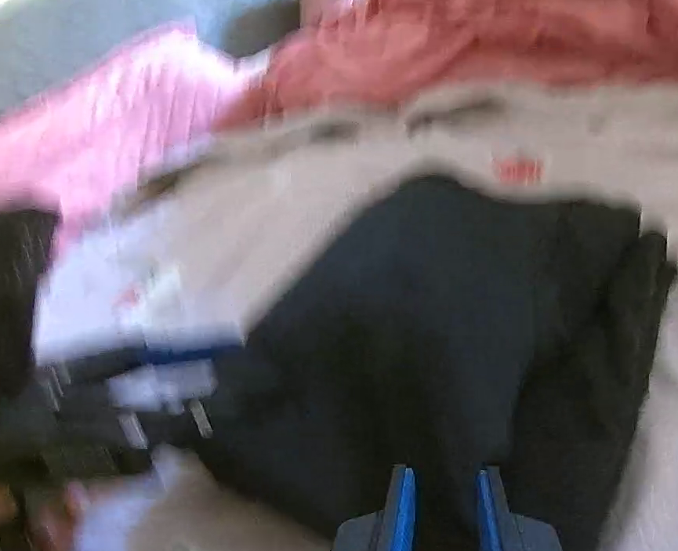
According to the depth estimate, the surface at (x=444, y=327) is 0.18 m from the camera.
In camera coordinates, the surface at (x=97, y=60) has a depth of 0.90 m.
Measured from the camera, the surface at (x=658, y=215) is 0.28 m away.
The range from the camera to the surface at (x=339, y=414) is 0.18 m.
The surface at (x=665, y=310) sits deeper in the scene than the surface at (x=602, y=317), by 0.03 m.
